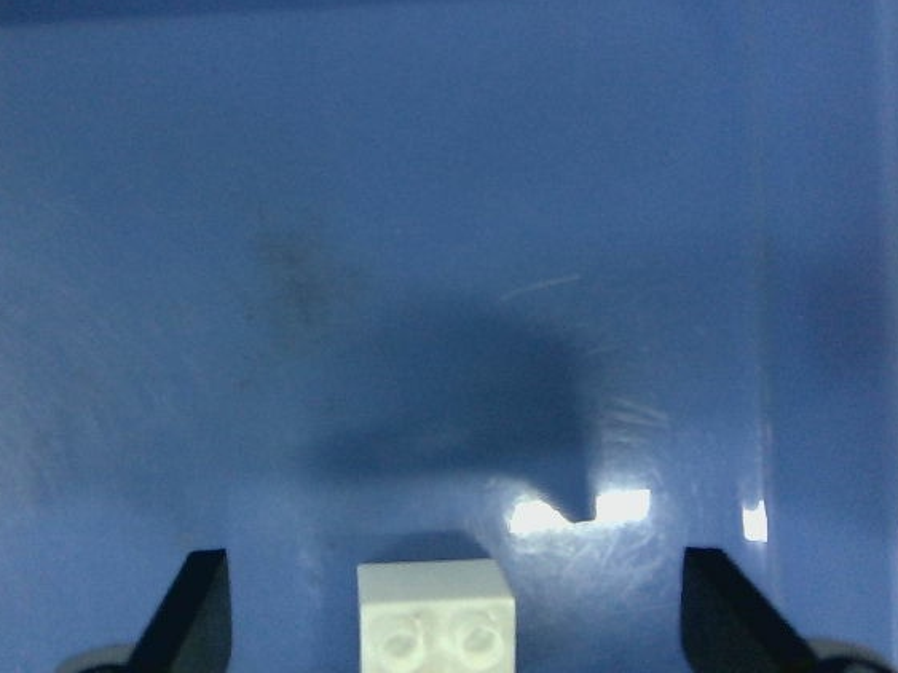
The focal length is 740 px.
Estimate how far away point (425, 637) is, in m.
0.153
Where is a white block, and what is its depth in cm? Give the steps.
Pixel: (431, 616)
Edges: (361, 616), (514, 616)
Span in the image = 514 - 361 = 153 px
Physical span ≈ 3.2 cm
Distance from the camera = focal length · physical span / span in the image = 740 · 3.2 / 153 = 15.5 cm
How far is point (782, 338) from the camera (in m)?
0.170
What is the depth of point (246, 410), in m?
0.166
